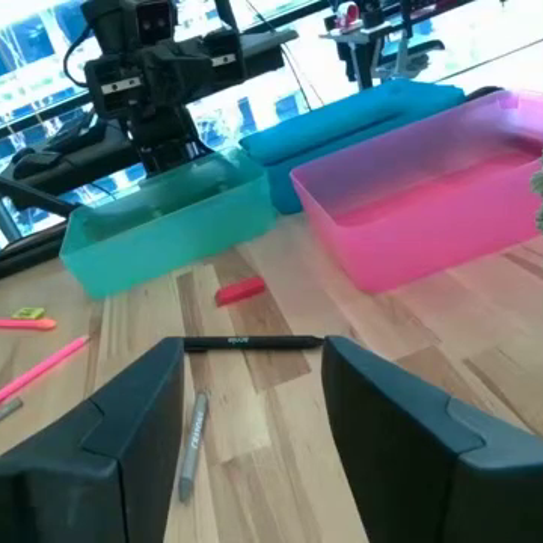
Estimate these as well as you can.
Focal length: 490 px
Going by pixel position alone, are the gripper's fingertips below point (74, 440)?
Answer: no
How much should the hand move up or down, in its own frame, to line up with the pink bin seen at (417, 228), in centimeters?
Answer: down 4.5 centimetres
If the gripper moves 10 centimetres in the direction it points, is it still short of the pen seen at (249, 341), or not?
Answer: yes
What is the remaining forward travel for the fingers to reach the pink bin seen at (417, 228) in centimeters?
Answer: ~27.0 centimetres
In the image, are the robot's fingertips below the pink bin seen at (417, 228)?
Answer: yes
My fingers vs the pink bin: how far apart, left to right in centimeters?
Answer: right 14.6 centimetres
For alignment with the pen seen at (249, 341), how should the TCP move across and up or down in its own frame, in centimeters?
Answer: right 1.8 centimetres, down 13.7 centimetres
